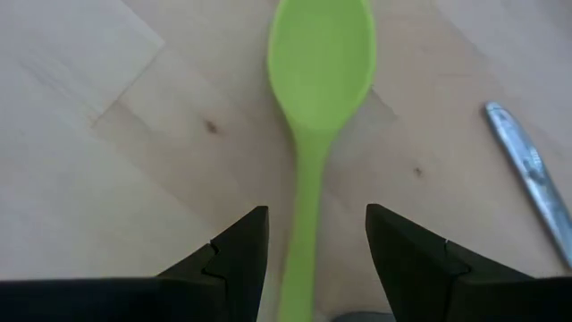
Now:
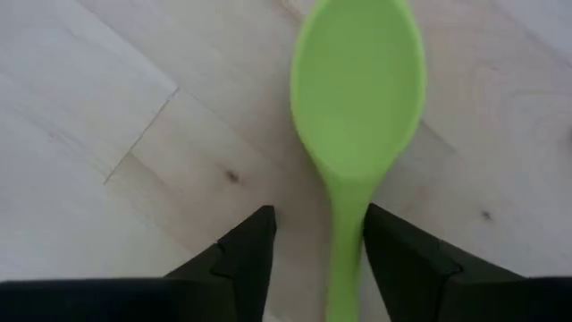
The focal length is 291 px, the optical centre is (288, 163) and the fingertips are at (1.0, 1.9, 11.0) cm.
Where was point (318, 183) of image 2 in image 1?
[286, 135]
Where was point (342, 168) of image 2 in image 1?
[307, 120]
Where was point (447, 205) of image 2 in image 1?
[387, 160]
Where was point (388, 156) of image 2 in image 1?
[345, 112]
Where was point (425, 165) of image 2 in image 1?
[369, 126]
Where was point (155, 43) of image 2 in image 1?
[147, 6]
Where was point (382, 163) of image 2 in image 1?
[340, 118]
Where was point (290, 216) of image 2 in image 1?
[260, 162]
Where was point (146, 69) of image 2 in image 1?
[137, 27]
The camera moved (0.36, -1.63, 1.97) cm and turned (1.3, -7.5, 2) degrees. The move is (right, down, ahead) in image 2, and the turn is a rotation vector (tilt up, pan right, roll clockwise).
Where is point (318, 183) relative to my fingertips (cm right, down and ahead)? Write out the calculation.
Same point in image 1: (286, 135)
Lens distortion: small
Corrected for the turn = (286, 135) rotated by (-1.3, 7.5, -2) degrees = (323, 141)
Disparity in y = 141 - 183 = -42 px
Pixels from centre = 141 - 163 = -22 px
Depth = (focal length * move down - pixels from centre * move ahead) / disparity = (291 * (-1.63) - (-22) * 1.97) / (-42) = (-474.33 - (-43.34)) / (-42) = -430.99 / (-42) = 10.3 cm
Right of the camera = (x - centre x) * depth / focal length = (318 - 288) * 10.3 / 291 = 1.1 cm
Down from the camera = (y - centre y) * depth / focal length = (183 - 163) * 10.3 / 291 = 0.7 cm
Offset = (right, down, depth) - fingertips = (1.1, 0.7, 10.3) - (1.0, 1.9, 11.0) = (0.1, -1.2, -0.7) cm
Is that point where the fingertips would close? maybe
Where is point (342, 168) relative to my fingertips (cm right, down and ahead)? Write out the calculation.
Same point in image 1: (307, 120)
Lens distortion: small
Corrected for the turn = (307, 120) rotated by (-1.3, 7.5, -2) degrees = (344, 125)
Disparity in y = 125 - 168 = -43 px
Pixels from centre = 125 - 163 = -38 px
Depth = (focal length * move down - pixels from centre * move ahead) / disparity = (291 * (-1.63) - (-38) * 1.97) / (-43) = (-474.33 - (-74.86)) / (-43) = -399.47 / (-43) = 9.3 cm
Right of the camera = (x - centre x) * depth / focal length = (342 - 288) * 9.3 / 291 = 1.7 cm
Down from the camera = (y - centre y) * depth / focal length = (168 - 163) * 9.3 / 291 = 0.2 cm
Offset = (right, down, depth) - fingertips = (1.7, 0.2, 9.3) - (1.0, 1.9, 11.0) = (0.7, -1.7, -1.7) cm
Is that point where the fingertips would close? no
